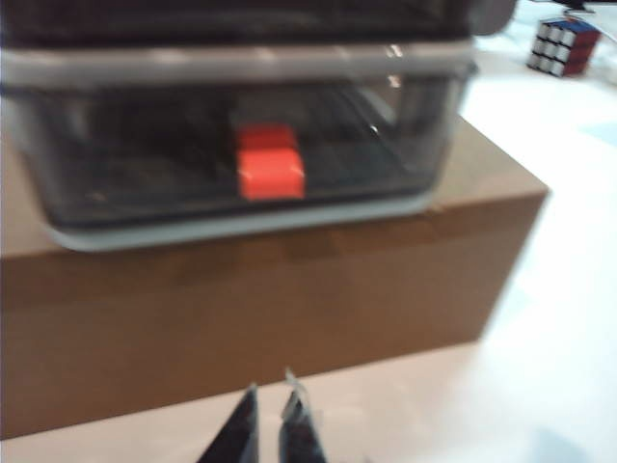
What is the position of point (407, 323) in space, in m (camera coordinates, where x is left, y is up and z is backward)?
(-0.042, -0.042, -0.203)

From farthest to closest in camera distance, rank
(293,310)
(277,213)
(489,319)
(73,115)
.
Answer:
(489,319), (293,310), (277,213), (73,115)

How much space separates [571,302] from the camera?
0.257 m

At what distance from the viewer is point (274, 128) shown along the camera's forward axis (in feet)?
0.428

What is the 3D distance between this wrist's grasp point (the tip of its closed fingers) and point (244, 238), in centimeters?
6.8

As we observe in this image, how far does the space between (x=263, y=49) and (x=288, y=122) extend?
2.2 centimetres

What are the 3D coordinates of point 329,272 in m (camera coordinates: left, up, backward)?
(-0.005, -0.015, -0.170)

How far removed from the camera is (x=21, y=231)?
0.459 feet

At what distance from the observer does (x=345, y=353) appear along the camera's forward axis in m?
0.205

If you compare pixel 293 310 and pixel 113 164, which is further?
pixel 293 310

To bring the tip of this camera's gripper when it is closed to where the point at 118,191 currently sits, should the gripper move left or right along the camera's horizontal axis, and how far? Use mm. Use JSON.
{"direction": "left", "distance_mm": 49}

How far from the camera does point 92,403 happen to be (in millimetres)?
180

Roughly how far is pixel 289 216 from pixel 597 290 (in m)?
0.217

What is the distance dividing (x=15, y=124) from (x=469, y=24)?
129 millimetres

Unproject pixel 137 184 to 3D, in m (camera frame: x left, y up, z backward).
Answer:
(0.052, 0.014, -0.128)

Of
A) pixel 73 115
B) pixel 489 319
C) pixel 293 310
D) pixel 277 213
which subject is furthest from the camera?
pixel 489 319

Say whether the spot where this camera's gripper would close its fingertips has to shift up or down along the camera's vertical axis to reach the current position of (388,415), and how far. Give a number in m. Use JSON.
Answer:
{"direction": "down", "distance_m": 0.043}

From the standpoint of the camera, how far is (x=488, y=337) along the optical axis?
0.763 ft

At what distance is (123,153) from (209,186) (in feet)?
0.083

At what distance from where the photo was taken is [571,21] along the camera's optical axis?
1.912 feet

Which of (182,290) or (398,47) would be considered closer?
(398,47)

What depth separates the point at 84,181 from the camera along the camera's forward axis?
0.124 m

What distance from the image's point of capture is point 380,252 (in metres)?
0.171

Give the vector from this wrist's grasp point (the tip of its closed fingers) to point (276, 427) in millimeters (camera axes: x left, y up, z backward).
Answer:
(8, -45, -92)

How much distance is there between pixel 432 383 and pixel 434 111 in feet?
0.427

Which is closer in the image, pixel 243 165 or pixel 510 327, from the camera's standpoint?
pixel 243 165

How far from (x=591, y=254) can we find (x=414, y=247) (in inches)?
7.44
